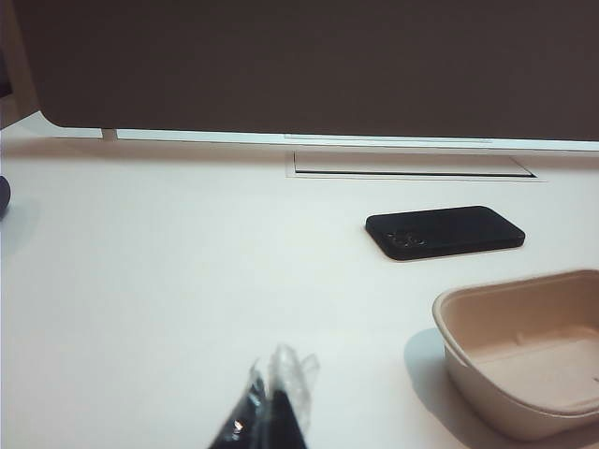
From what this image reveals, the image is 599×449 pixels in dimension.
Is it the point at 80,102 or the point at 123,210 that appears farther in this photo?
the point at 80,102

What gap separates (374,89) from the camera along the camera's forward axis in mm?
690

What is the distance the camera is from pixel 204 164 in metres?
0.65

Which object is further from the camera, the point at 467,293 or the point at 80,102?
the point at 80,102

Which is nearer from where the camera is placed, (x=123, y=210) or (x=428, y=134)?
(x=123, y=210)

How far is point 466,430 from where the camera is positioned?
26.6cm

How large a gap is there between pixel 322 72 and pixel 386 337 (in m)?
0.47

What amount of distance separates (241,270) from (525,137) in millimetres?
599

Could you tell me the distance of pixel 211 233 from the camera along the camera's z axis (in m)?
0.47

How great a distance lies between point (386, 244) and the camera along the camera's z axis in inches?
17.45

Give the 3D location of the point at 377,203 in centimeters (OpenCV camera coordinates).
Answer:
(9.1, -2.9, 55.2)

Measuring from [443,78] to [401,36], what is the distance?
9.9 cm

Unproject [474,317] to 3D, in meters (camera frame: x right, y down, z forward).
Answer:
(0.126, 0.069, 0.320)

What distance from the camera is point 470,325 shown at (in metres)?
0.32

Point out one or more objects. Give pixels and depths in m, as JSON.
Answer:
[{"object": "black phone", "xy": [445, 231], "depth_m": 0.470}]

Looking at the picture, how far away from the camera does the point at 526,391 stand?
292 millimetres

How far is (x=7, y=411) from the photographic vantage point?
0.863 ft

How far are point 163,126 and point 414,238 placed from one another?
47.1 centimetres
